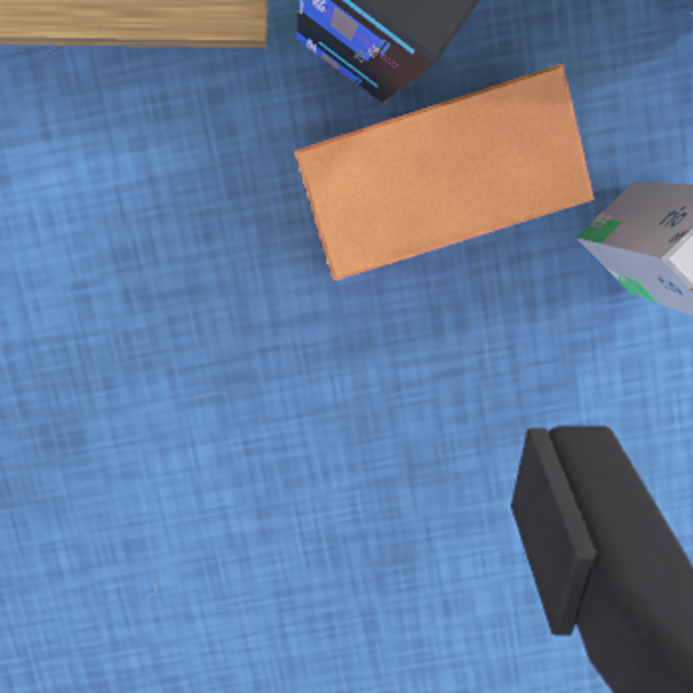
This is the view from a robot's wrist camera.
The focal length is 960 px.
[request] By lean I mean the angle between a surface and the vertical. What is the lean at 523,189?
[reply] 90 degrees
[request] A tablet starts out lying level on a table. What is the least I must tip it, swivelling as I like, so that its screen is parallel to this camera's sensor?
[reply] 11 degrees
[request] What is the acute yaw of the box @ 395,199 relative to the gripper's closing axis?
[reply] 18 degrees
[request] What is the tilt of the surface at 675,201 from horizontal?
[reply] 90 degrees
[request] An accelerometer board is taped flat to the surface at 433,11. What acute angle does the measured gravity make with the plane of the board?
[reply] 90 degrees
